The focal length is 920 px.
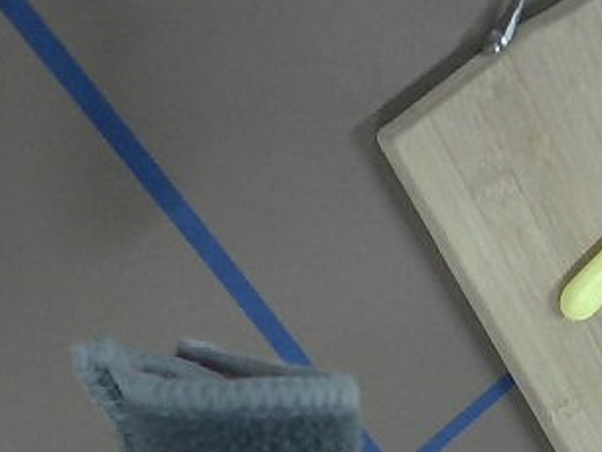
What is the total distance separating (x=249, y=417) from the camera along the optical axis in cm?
12.2

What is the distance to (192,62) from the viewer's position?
14.58 inches

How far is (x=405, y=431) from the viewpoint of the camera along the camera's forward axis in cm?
46.2

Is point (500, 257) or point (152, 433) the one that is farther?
point (500, 257)

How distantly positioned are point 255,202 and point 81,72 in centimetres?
9.2

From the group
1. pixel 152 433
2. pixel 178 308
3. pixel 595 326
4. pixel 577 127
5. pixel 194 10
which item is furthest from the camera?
pixel 595 326

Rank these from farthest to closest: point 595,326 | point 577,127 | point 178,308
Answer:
point 595,326, point 577,127, point 178,308

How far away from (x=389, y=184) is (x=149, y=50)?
4.95 inches

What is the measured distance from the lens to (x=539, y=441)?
1.640 feet

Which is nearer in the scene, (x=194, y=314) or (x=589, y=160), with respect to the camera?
(x=194, y=314)

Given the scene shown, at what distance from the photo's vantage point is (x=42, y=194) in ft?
1.180

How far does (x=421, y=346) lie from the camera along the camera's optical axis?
1.482ft

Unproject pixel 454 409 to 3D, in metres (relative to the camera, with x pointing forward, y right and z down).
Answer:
(0.471, 0.078, 0.094)

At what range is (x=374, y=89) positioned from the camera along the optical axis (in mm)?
405

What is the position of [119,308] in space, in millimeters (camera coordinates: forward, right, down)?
(385, -77, 35)

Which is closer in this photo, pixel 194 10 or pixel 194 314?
pixel 194 10

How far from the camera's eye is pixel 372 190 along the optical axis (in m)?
0.418

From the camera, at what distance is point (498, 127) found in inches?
16.39

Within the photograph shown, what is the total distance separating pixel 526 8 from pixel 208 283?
185mm

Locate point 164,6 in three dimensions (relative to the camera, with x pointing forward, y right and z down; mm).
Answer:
(361, -53, -85)

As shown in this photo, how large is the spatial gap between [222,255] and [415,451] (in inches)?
6.10

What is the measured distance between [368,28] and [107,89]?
0.373 ft

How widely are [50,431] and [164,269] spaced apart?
87 millimetres
